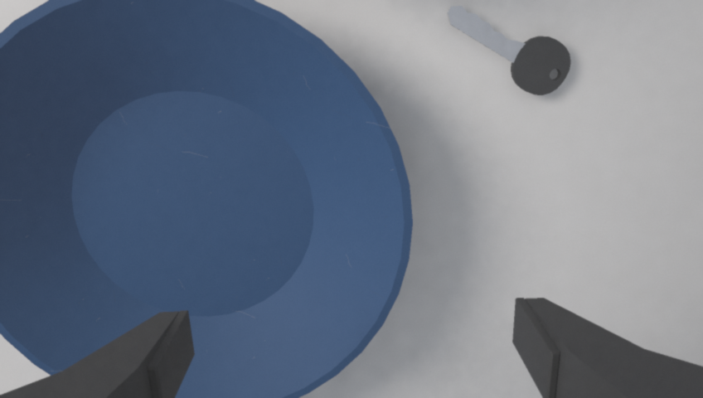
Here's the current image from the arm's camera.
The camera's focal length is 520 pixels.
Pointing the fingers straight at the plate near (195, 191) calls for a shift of 0.06 metres to the left and 0.02 metres up.
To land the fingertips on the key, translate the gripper 0.06 metres to the right, 0.07 metres up and 0.06 metres forward.
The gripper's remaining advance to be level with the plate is 0.06 metres.
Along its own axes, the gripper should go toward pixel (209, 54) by 0.05 metres to the left and 0.07 metres up.
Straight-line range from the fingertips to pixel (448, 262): 0.08 metres.
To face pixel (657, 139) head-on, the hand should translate 0.12 metres to the right and 0.04 metres up.
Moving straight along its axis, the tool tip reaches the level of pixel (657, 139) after 0.07 metres.
